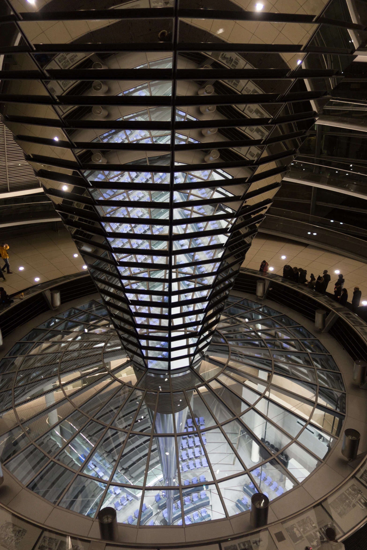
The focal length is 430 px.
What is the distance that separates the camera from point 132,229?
39.5 ft

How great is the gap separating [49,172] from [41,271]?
1293 cm

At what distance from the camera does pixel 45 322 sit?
20359 mm

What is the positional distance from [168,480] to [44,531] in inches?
147

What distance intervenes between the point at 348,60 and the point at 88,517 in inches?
517

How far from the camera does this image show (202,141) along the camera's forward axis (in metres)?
10.0

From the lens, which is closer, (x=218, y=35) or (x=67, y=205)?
(x=218, y=35)

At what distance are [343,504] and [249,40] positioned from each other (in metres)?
11.3

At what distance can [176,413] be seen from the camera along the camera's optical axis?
1455cm

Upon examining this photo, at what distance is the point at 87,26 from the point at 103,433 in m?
11.5

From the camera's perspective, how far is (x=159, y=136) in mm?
9797

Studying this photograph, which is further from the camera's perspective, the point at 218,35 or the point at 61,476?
the point at 61,476

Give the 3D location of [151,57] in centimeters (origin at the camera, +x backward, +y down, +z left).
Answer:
(-834, -422, 63)

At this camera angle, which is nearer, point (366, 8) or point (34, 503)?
point (366, 8)

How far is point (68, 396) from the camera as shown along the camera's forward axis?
50.5ft

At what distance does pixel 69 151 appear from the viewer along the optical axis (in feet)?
33.4

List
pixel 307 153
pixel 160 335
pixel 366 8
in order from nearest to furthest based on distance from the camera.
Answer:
pixel 366 8, pixel 160 335, pixel 307 153

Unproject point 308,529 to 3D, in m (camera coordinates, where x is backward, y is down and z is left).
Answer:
(-10.73, 6.35, -3.12)

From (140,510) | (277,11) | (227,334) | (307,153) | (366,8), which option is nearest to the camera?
(277,11)

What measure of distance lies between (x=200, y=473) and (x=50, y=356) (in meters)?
8.10

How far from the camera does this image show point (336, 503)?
11281mm

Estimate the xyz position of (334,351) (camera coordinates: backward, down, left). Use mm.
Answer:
(-17953, 3177, -6286)

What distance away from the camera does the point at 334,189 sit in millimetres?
22953
